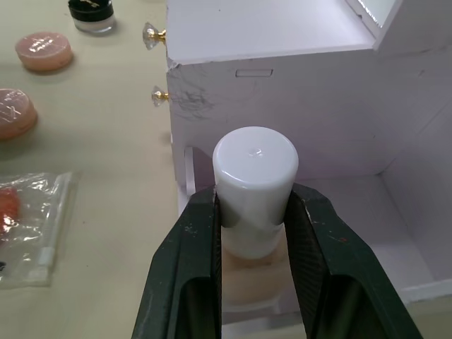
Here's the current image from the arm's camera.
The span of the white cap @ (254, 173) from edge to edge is 2 centimeters.
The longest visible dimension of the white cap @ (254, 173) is 5 centimeters.
